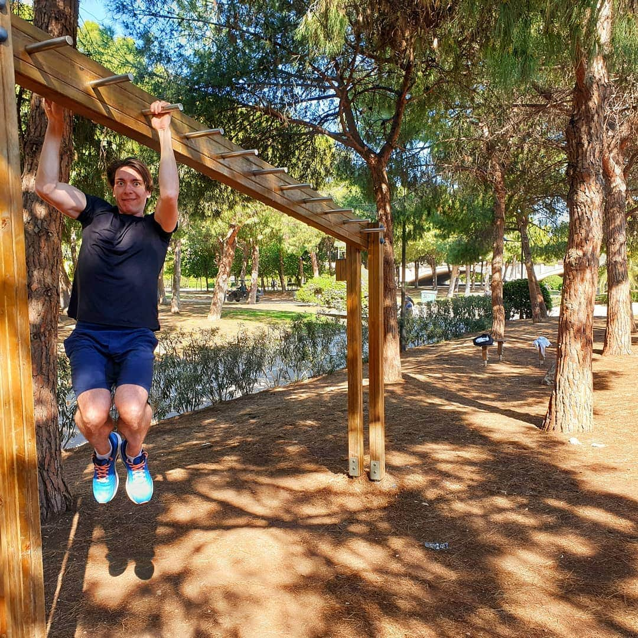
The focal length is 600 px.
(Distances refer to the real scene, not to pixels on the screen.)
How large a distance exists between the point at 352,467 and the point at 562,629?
7.79ft

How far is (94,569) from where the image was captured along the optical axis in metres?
3.73

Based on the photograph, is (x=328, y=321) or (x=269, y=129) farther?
(x=328, y=321)

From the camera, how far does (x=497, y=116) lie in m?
11.2

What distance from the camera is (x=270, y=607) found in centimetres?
326

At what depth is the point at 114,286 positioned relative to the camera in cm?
269

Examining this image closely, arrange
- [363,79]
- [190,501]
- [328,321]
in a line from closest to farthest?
[190,501] → [363,79] → [328,321]

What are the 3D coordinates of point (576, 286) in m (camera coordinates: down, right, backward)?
(-0.34, 2.71, -6.29)

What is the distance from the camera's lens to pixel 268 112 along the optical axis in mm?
8727

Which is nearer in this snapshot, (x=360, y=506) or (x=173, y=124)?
(x=173, y=124)

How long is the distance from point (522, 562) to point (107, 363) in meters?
2.77

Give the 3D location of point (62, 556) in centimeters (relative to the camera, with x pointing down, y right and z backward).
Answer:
(156, -168, -393)

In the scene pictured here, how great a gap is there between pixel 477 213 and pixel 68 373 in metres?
11.8

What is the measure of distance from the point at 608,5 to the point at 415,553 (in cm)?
585

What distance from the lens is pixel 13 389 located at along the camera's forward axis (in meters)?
1.75

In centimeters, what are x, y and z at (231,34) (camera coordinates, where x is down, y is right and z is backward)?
(-402, -123, -845)

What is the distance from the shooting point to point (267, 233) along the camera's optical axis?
1029 inches

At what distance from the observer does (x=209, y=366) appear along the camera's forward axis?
9.58 m

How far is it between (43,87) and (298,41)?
6076 mm

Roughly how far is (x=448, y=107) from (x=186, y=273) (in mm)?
51293

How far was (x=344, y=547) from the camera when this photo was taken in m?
3.97

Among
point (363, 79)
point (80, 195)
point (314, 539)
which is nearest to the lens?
point (80, 195)
